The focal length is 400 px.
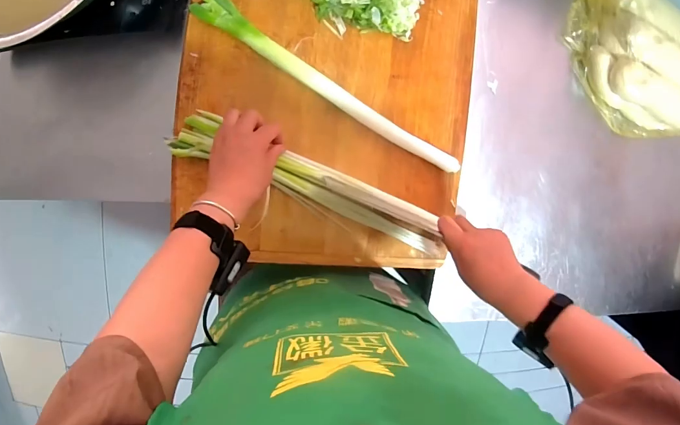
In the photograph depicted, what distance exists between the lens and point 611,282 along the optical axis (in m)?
0.756

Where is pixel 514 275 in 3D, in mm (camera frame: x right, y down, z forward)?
(204, 71, 429)

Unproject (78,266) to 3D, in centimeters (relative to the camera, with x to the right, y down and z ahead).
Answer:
(-97.3, 17.5, 123.8)

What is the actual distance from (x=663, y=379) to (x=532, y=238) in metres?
0.454

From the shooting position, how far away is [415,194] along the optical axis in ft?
1.968

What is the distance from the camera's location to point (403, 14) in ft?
1.737

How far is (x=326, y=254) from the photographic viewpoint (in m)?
0.595

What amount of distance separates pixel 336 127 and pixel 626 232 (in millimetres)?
688

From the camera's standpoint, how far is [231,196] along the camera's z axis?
44.4 centimetres

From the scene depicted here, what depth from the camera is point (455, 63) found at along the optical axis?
1.881ft

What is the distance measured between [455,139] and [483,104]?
0.342 ft

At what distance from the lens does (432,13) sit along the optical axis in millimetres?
552

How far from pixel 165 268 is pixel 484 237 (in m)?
0.363

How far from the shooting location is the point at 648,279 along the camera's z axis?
0.784m

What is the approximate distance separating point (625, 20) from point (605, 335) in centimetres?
60.1

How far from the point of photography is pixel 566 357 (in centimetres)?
36.0

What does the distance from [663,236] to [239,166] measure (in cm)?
99.2

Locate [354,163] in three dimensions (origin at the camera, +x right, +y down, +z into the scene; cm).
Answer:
(2.2, -7.1, 58.1)
